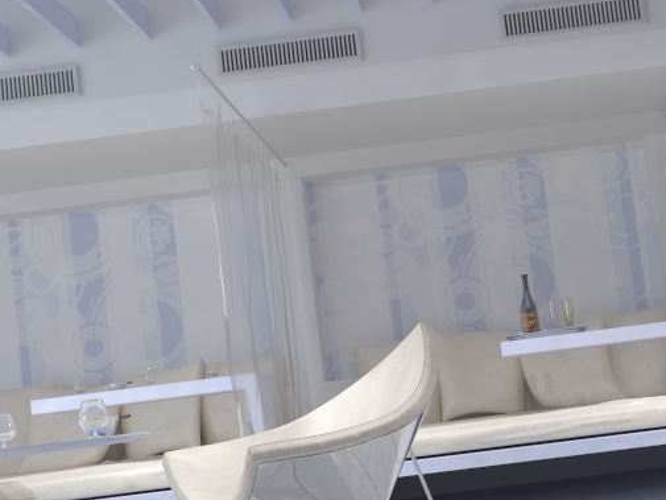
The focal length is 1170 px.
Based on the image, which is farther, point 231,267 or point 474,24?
point 474,24

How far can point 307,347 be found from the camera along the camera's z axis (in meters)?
6.68

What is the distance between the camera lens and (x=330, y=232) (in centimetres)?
694

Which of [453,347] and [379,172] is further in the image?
[379,172]

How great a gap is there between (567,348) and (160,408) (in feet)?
7.95

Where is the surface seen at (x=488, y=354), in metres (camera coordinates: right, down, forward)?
(0.86, 0.58, 6.44)

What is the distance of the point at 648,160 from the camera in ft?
21.8

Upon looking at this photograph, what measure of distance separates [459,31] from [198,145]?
1.53 meters

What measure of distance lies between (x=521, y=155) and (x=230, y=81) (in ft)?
6.16

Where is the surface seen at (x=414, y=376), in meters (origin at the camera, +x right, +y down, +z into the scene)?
(0.23, 0.36, 3.29)

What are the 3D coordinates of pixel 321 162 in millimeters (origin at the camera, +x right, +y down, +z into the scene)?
(-63, -498, 6797)

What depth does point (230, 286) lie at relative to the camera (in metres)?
4.90

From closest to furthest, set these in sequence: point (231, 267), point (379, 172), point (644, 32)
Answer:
point (231, 267), point (644, 32), point (379, 172)

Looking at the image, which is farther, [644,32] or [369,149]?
[369,149]

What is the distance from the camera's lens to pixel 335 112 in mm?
5899

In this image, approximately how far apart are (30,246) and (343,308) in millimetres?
1896

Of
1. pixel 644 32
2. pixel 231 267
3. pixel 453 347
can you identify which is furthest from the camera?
pixel 453 347

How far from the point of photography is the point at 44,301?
7120mm

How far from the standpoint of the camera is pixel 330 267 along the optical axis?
6917 mm

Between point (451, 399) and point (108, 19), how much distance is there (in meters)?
2.62

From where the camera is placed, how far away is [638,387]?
624 centimetres

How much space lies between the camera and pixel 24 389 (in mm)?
6855

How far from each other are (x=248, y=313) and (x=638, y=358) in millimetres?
2367
